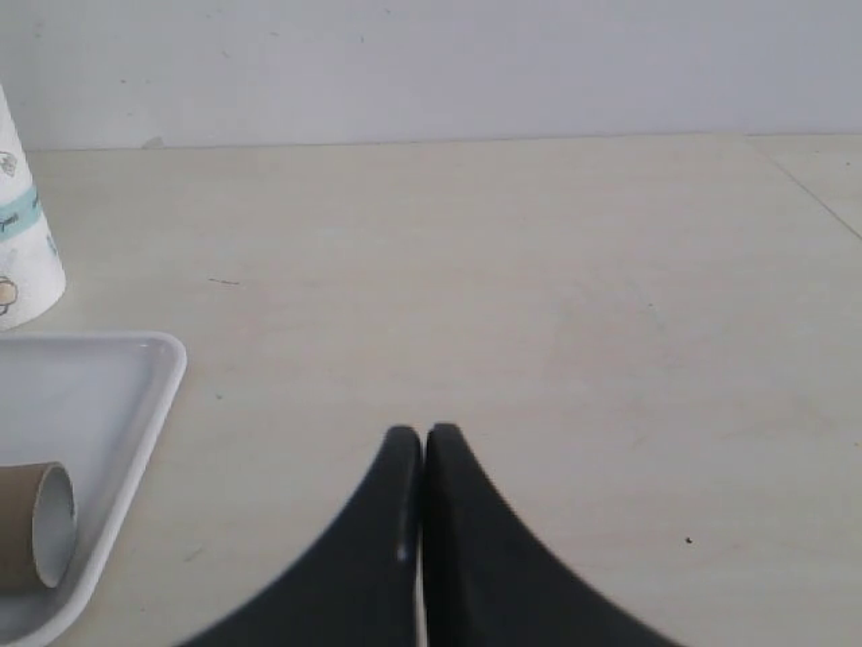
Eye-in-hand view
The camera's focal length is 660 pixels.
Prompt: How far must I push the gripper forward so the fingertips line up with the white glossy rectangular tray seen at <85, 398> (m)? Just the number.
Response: 0.220

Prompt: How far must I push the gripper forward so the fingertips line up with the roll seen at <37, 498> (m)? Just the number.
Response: 0.107

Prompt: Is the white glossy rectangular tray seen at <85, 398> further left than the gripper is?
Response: Yep.

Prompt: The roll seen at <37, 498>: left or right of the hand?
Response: left

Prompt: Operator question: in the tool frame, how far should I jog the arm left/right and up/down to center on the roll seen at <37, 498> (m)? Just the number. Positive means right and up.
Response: [-0.144, -0.086]

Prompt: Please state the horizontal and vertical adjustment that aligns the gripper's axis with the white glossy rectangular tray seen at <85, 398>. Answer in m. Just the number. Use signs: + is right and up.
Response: [-0.182, -0.106]

